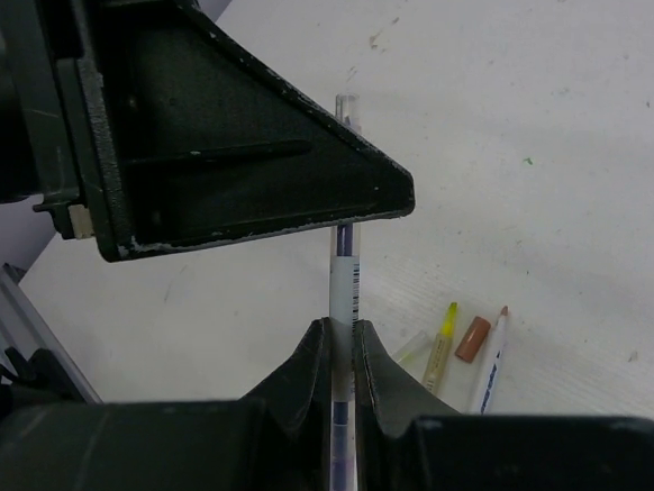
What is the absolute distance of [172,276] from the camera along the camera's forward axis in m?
0.462

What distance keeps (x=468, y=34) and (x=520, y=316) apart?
280 mm

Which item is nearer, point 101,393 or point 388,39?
point 101,393

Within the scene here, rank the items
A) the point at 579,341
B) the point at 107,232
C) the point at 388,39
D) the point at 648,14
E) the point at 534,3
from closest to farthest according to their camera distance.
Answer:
the point at 107,232
the point at 579,341
the point at 648,14
the point at 534,3
the point at 388,39

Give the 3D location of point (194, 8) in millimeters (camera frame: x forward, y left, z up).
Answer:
(111, 32, 58)

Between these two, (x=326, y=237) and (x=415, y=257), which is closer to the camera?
(x=415, y=257)

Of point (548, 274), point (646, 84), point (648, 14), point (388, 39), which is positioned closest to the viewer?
point (548, 274)

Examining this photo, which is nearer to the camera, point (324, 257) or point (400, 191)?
point (400, 191)

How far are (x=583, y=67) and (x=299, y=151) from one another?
1.079ft

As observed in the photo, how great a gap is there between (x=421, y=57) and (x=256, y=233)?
0.374 m

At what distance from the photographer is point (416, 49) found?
0.441 meters

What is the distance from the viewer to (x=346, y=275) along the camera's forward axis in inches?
5.42

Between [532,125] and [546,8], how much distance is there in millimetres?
129

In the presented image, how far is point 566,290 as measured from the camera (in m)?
0.281

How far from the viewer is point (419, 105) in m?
0.408

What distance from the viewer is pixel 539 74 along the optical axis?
36.3cm

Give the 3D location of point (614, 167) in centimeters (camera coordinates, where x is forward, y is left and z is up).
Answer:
(30.1, -20.2, 5.5)

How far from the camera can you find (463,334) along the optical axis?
0.984 feet

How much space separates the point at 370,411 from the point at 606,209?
11.39 inches

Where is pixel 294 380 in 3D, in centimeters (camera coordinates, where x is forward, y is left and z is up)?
(9.1, 0.7, -2.8)

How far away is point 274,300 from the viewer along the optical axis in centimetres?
38.8

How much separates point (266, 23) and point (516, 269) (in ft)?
1.551

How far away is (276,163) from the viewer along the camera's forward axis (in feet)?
0.410
